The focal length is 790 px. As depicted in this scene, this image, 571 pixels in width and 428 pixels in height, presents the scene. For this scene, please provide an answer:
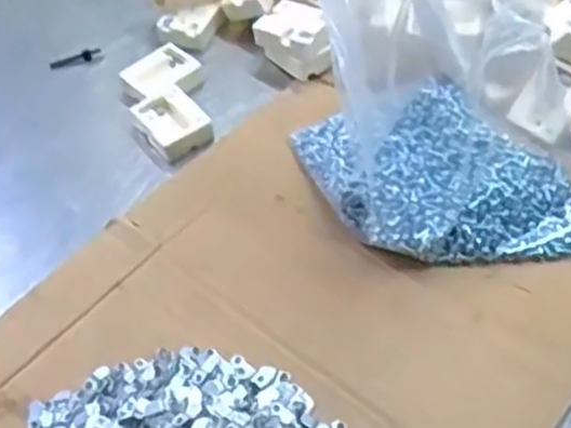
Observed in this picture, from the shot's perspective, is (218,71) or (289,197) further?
(218,71)

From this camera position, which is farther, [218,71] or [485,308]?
[218,71]

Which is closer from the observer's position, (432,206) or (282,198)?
(432,206)

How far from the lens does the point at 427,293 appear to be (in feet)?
1.083

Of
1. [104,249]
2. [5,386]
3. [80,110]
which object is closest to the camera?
[5,386]

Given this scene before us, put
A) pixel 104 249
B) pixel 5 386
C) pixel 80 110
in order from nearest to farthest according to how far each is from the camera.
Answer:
pixel 5 386
pixel 104 249
pixel 80 110

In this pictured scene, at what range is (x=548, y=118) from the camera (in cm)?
37.3

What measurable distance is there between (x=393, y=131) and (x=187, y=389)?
0.471 ft

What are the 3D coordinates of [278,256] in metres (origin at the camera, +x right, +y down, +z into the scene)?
(-0.003, 0.019, 0.350)

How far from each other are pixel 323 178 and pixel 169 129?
9.3cm

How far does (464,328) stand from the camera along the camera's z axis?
1.037 feet

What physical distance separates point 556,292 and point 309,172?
0.121m

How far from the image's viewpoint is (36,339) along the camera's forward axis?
0.327m

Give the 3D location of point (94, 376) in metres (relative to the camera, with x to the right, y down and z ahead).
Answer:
(-0.074, 0.063, 0.310)

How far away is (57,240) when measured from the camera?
14.65 inches

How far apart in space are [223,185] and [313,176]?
0.144 ft

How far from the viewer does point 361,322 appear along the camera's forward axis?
32.6 centimetres

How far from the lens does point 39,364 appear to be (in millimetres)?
321

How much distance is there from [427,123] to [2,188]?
0.209 metres

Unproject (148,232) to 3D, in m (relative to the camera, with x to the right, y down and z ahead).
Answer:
(-0.062, 0.009, 0.358)

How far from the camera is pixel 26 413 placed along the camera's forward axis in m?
0.304

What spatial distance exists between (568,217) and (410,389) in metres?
0.103

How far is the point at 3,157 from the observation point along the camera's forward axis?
0.408 m
